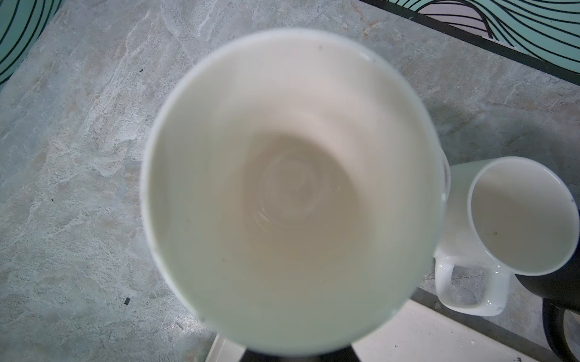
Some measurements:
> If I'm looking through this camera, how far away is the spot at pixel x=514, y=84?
26.3 cm
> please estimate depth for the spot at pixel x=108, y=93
26.6 cm
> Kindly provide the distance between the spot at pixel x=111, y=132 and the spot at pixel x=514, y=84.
51.8 cm
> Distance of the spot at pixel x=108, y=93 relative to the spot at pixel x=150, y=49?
7.8 cm
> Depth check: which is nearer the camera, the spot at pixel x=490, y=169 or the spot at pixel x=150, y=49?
the spot at pixel x=490, y=169
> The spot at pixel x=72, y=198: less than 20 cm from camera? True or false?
false
